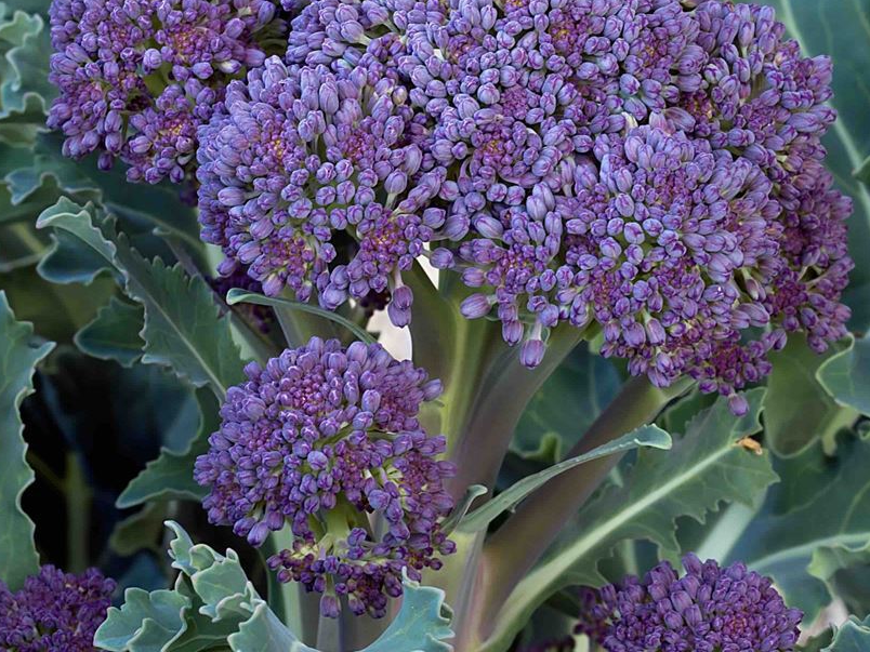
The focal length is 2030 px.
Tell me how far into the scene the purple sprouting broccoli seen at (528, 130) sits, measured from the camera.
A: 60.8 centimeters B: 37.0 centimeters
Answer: B
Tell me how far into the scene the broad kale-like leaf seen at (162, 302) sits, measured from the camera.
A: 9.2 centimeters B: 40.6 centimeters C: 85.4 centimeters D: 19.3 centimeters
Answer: B
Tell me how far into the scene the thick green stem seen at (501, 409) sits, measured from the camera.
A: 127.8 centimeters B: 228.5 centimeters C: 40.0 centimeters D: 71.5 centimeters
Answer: C
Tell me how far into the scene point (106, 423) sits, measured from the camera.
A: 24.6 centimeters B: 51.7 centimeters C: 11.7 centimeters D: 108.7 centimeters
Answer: B
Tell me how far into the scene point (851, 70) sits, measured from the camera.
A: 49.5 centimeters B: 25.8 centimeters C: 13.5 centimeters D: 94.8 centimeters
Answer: A
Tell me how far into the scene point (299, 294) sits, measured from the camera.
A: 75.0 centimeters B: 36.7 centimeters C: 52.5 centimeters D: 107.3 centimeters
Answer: B
